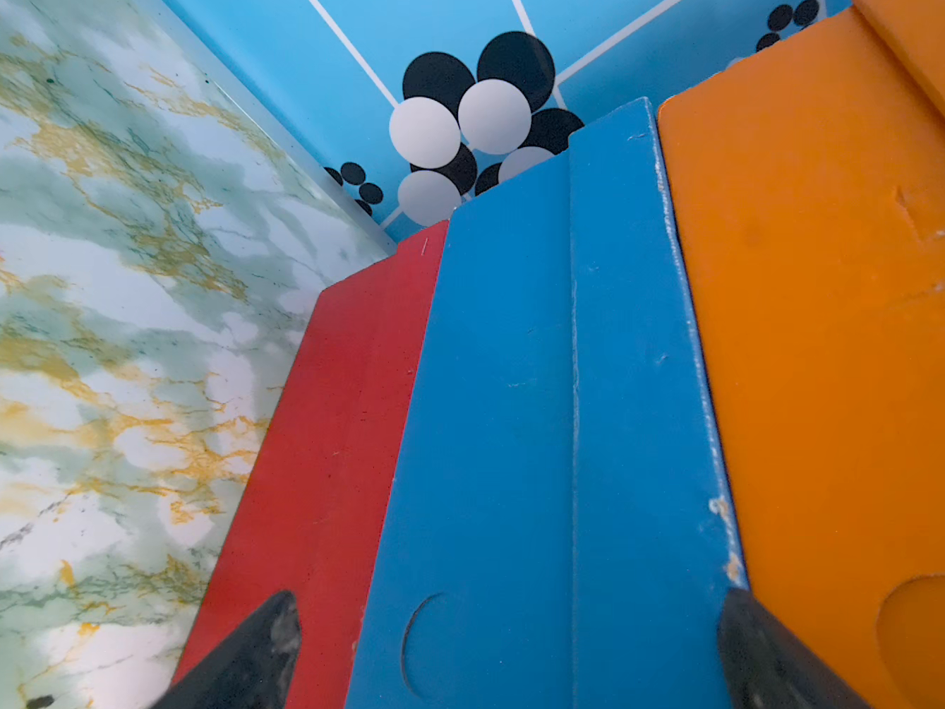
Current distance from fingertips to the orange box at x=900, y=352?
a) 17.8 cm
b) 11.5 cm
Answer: b
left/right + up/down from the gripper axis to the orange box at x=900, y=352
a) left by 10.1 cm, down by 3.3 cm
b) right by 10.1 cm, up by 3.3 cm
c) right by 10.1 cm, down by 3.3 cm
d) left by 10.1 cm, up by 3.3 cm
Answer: b
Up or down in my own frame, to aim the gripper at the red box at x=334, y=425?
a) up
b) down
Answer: b
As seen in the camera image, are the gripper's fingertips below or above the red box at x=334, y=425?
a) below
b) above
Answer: a
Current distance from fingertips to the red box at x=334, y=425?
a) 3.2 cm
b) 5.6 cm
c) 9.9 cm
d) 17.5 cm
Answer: d
